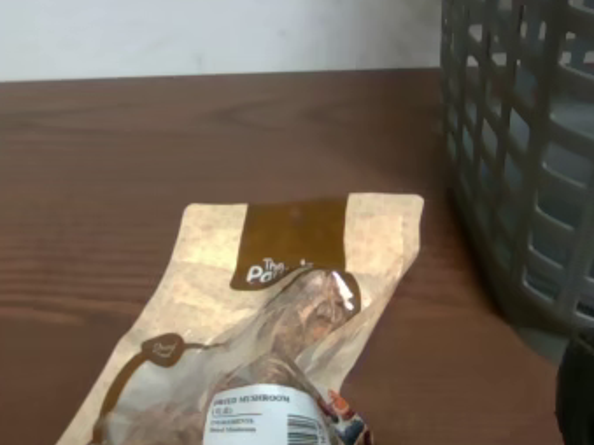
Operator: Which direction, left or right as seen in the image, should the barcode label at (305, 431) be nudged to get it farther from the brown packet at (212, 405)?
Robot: Right.
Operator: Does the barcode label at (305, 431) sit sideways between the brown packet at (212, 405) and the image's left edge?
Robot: No.
